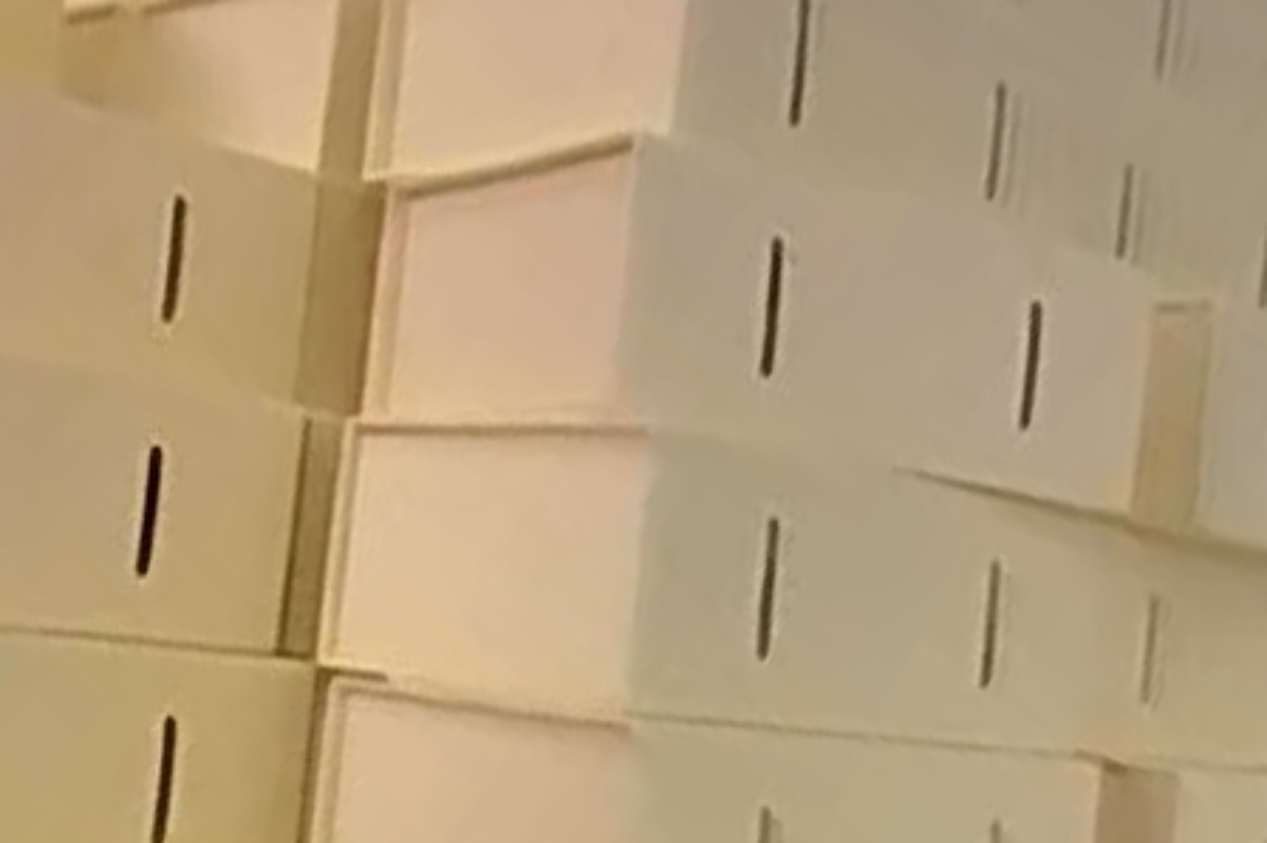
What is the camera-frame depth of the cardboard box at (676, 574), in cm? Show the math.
Edges: (330, 549), (1112, 609)
Actual size across the view ≈ 19.2 cm
Apparent size = sqrt((1112 - 330)^2 + (609 - 549)^2) = 784 px
Focal length ≈ 2230 px
Distance = focal length * actual size / apparent size = 2230 * 19.2 / 784 = 54.6 cm
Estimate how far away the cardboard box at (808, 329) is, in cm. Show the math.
Edges: (378, 264), (1149, 359)
Actual size across the view ≈ 19.3 cm
Apparent size = sqrt((1149 - 378)^2 + (359 - 264)^2) = 777 px
Distance = focal length * actual size / apparent size = 2230 * 19.3 / 777 = 55.4 cm
